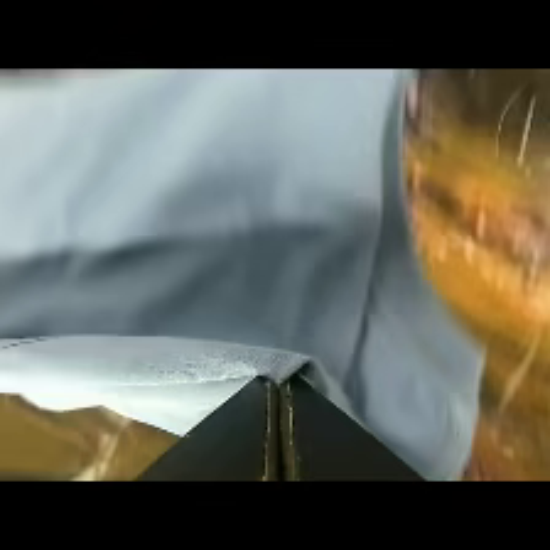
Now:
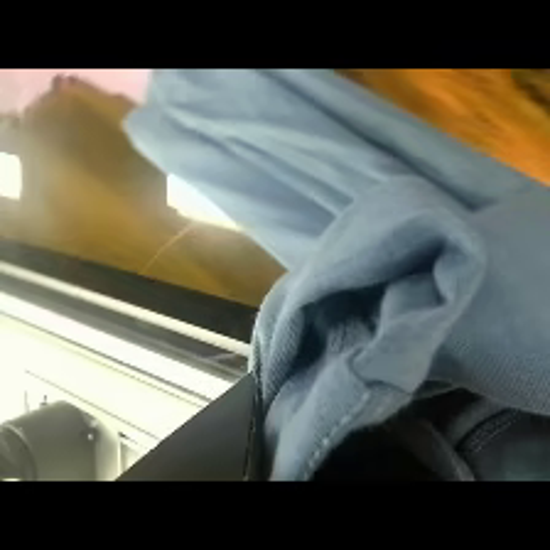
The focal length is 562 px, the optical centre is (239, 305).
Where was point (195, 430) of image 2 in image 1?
on the gripper
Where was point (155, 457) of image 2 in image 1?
on the gripper
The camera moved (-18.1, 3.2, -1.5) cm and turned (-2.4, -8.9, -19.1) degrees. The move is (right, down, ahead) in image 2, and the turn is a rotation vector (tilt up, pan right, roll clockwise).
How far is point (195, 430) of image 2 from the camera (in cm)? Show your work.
Same point in image 1: it moves with the camera, so can't triangulate
Estimated depth ≈ 12.3 cm
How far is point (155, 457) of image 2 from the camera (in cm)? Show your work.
Same point in image 1: it moves with the camera, so can't triangulate
Estimated depth ≈ 11.0 cm
